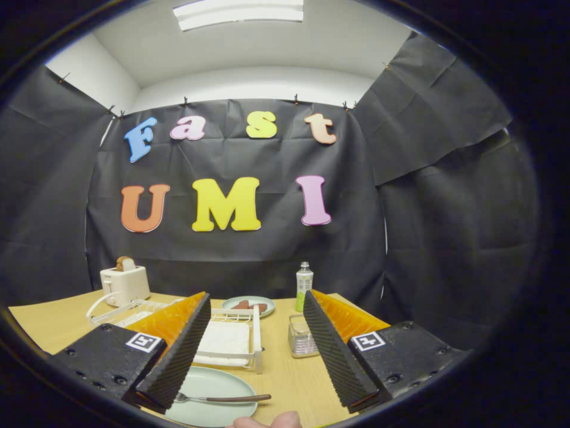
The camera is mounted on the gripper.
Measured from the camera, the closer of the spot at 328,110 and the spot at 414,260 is the spot at 414,260.
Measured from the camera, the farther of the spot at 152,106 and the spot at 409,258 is the spot at 152,106.
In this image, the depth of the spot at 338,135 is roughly 118.4 cm.
